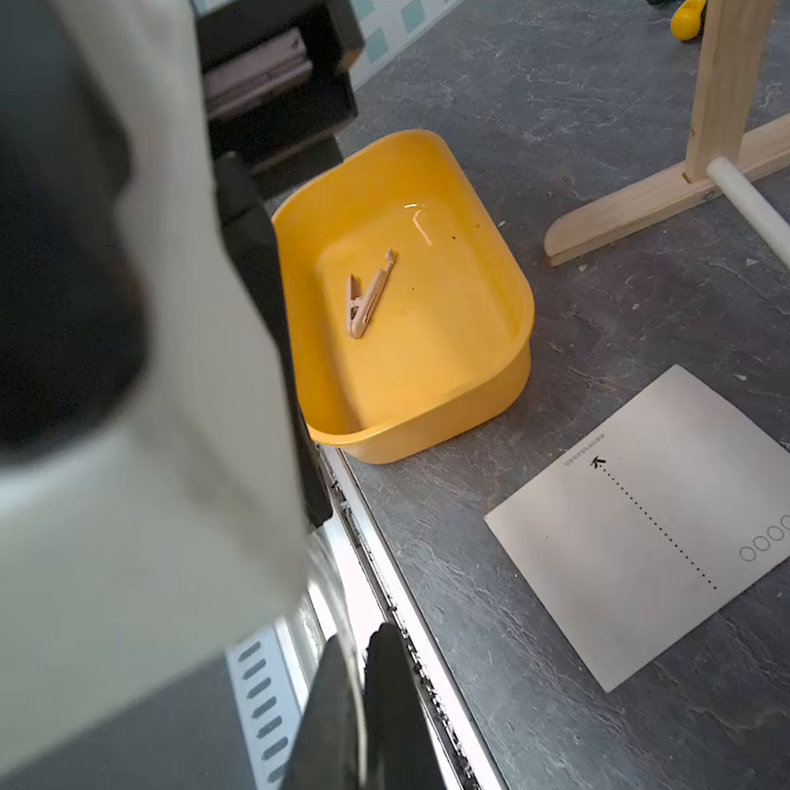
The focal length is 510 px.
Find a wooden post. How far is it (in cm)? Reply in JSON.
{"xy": [740, 50], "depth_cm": 27.4}
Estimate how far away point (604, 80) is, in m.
0.44
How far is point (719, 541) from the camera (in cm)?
25.2
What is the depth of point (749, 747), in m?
0.22
